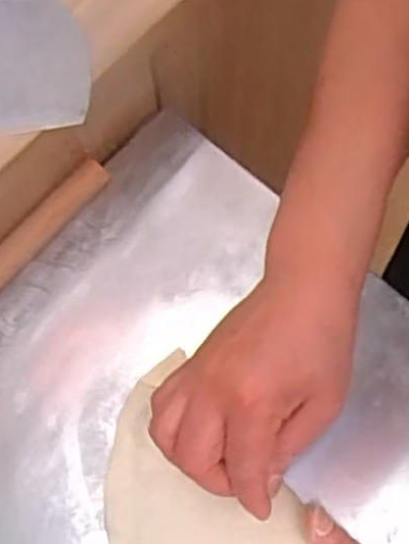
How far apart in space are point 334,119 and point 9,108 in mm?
178

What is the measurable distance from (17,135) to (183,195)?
12.6 centimetres

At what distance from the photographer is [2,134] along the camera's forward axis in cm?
41.1

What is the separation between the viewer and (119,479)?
0.436 meters

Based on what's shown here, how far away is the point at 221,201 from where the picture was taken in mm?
496

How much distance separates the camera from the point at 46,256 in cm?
48.7

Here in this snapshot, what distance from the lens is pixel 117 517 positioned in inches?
16.92

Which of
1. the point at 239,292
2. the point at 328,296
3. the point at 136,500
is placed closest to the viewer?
the point at 328,296

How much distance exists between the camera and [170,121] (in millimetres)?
511

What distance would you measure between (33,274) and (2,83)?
123mm

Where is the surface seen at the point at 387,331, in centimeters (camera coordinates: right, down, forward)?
(11.6, 3.8, 46.7)

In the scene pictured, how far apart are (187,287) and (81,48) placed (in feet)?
0.515

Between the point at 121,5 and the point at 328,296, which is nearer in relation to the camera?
the point at 328,296

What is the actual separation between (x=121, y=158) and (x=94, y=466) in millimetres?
202

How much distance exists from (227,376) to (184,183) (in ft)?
0.605

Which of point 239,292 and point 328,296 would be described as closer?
point 328,296

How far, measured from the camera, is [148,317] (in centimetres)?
46.9

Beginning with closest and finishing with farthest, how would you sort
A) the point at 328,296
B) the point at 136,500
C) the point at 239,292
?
the point at 328,296, the point at 136,500, the point at 239,292

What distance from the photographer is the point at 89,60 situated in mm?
421

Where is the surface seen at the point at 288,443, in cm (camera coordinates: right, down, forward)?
(4.3, 8.7, 37.1)

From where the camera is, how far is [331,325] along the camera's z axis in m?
0.368

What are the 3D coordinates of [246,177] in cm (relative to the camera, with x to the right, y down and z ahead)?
(2.9, -6.4, 50.2)
